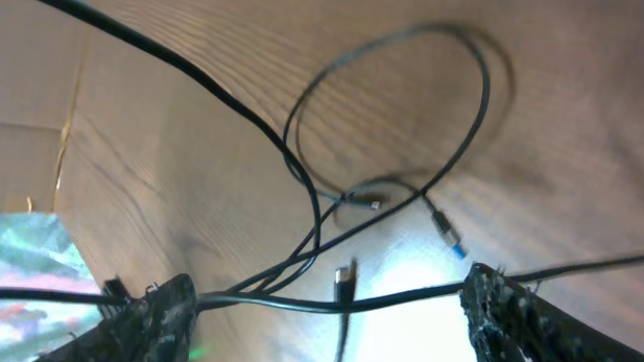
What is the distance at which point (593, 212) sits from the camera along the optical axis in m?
0.215

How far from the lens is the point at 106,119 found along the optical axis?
0.634 metres

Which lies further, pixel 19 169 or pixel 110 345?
pixel 19 169

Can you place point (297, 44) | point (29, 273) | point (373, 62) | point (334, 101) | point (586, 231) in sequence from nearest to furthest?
point (586, 231) < point (373, 62) < point (334, 101) < point (297, 44) < point (29, 273)

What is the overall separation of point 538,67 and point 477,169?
0.081 meters

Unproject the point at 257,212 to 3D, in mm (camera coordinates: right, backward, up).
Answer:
(-75, -393, -36)

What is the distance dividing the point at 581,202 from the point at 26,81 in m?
0.912

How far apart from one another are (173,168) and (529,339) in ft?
1.657

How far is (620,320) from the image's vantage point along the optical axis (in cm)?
20.7

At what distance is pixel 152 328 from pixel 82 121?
798 millimetres

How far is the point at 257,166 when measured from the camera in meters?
0.394

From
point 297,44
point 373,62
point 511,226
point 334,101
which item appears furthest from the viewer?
point 297,44

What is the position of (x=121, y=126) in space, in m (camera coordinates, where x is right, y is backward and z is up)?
(-0.358, -0.598, 0.097)

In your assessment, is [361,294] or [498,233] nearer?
[498,233]

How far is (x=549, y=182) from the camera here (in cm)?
22.9

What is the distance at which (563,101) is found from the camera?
0.739 ft

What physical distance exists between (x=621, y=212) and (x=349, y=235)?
7.76 inches

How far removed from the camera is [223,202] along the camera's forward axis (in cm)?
42.7

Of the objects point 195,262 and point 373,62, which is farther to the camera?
point 195,262

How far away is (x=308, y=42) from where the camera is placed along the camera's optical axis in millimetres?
354

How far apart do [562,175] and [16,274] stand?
1.135 m

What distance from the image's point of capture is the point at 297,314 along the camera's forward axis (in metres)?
0.354

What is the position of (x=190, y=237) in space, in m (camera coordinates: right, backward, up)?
(-0.183, -0.469, -0.078)
